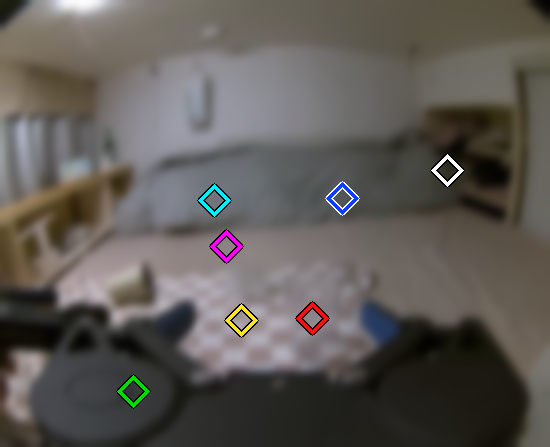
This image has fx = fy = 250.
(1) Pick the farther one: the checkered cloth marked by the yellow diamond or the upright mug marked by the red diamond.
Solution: The checkered cloth.
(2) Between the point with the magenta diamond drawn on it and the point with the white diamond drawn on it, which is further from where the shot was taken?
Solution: The point with the white diamond drawn on it.
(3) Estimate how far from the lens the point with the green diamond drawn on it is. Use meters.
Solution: Around 0.044 meters.
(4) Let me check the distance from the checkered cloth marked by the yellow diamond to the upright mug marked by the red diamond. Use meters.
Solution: Around 0.190 meters.
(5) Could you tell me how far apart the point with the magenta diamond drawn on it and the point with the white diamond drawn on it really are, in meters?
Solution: Around 1.319 meters.
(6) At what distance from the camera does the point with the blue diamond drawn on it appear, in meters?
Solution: Around 1.223 meters.
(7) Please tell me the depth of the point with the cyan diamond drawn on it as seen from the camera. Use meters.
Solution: Around 1.151 meters.
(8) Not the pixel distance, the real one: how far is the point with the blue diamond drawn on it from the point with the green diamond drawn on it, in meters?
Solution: Around 1.248 meters.
